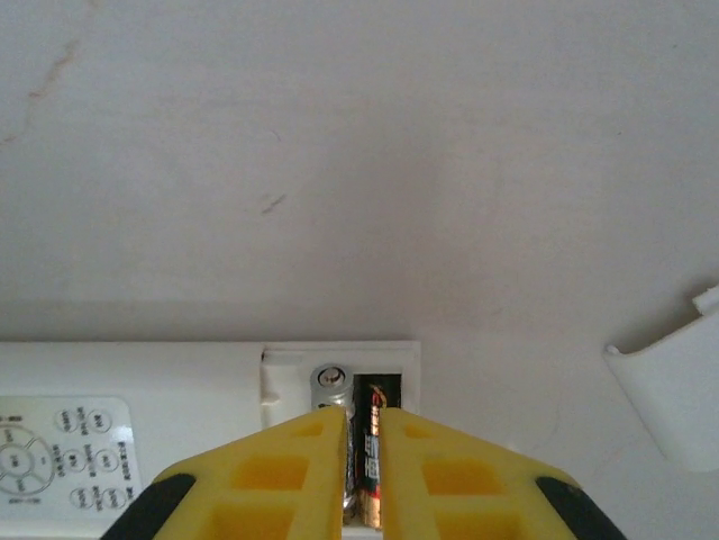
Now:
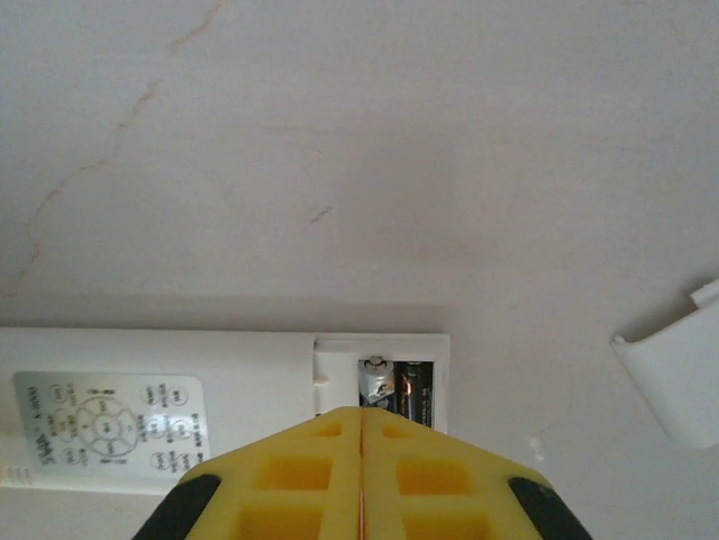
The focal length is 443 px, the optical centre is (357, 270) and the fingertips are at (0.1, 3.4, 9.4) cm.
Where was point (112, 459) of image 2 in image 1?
[24, 498]
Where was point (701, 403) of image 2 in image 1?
[702, 422]
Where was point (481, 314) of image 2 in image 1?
[457, 319]
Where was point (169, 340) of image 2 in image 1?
[89, 354]
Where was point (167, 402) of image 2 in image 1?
[88, 428]
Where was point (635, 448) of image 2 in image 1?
[628, 472]
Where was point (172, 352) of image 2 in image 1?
[93, 369]
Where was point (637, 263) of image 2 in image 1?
[634, 264]
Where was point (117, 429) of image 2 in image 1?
[28, 462]
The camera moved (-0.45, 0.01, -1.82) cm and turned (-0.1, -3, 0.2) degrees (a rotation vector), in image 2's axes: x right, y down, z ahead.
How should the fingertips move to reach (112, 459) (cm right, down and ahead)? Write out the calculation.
Same point in image 1: (24, 498)
Lens distortion: small
With the camera's turn undone = (24, 498) rotated by (0.1, 3, -0.2) degrees = (60, 490)
Disparity in x = 60 - 112 = -52 px
Pixels from centre = 60 - 357 = -297 px
Depth = (focal length * move right - pixels from centre * move ahead) / disparity = (443 * (-0.45) - (-297) * (-1.82)) / (-52) = (-199.35 - 540.54) / (-52) = -739.89 / (-52) = 14.2 cm
Right of the camera = (x - centre x) * depth / focal length = (112 - 357) * 14.2 / 443 = -7.9 cm
Down from the camera = (y - centre y) * depth / focal length = (459 - 270) * 14.2 / 443 = 6.1 cm
From the fingertips = (right, down, depth) - fingertips = (-7.9, 6.1, 14.2) - (0.1, 3.4, 9.4) = (-8.0, 2.7, 4.8) cm
If I closed now, would that point be between the fingertips? no
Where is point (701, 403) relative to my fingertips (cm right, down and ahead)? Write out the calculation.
Same point in image 1: (702, 422)
Lens distortion: small
With the camera's turn undone = (702, 422) rotated by (0.1, 3, -0.2) degrees = (741, 427)
Disparity in x = 741 - 701 = 40 px
Pixels from centre = 741 - 357 = 384 px
Depth = (focal length * move right - pixels from centre * move ahead) / disparity = (443 * (-0.45) - 384 * (-1.82)) / 40 = (-199.35 - (-698.88)) / 40 = 499.53 / 40 = 12.5 cm
Right of the camera = (x - centre x) * depth / focal length = (701 - 357) * 12.5 / 443 = 9.7 cm
Down from the camera = (y - centre y) * depth / focal length = (403 - 270) * 12.5 / 443 = 3.8 cm
From the fingertips = (right, down, depth) - fingertips = (9.7, 3.8, 12.5) - (0.1, 3.4, 9.4) = (9.6, 0.4, 3.1) cm
If I closed now, would that point be between the fingertips? no
